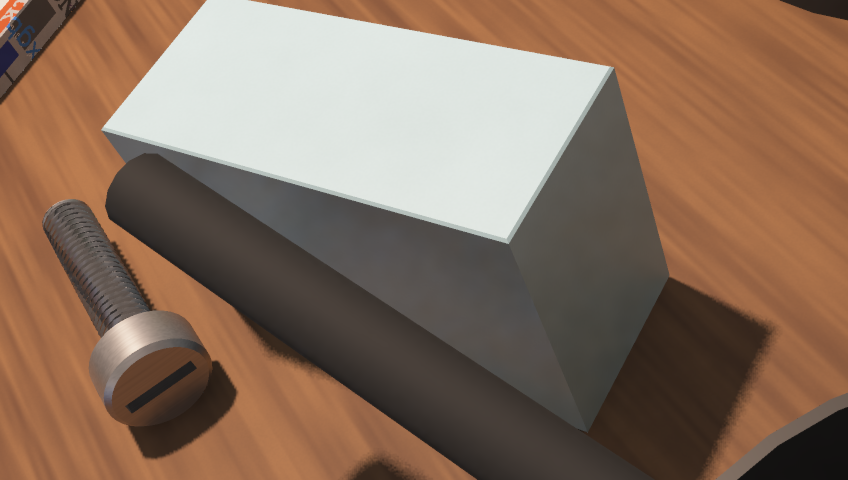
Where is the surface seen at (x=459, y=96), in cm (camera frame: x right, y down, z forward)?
(1.0, -3.9, 34.1)

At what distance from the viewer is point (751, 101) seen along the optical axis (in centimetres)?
43.7

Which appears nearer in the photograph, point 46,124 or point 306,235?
point 306,235

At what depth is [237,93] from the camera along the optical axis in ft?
1.217

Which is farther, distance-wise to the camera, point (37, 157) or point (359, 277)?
point (37, 157)

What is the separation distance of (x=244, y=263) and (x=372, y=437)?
0.118 m

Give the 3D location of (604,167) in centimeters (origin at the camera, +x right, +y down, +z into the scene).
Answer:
(4.9, -2.0, 34.1)

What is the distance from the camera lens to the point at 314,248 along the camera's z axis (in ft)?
1.215

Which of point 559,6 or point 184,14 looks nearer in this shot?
point 559,6

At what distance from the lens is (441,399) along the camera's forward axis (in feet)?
0.899

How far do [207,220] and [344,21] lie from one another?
0.096 meters

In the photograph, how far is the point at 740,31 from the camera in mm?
459

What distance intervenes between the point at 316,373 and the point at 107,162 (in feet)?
0.527

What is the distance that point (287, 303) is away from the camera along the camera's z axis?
0.294 m

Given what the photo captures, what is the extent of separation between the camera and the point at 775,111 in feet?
1.415

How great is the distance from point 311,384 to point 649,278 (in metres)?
0.119

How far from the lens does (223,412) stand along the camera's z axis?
0.425 m

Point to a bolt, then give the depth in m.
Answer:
(136, 341), 0.405 m
